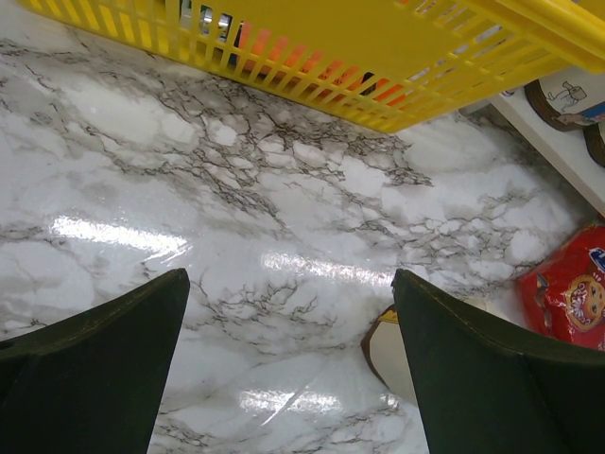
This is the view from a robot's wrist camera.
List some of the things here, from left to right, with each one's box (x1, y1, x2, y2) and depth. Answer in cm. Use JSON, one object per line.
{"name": "yellow plastic basket", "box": [19, 0, 605, 131], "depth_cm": 29.2}
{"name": "red plastic package", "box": [517, 220, 605, 351], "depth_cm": 42.9}

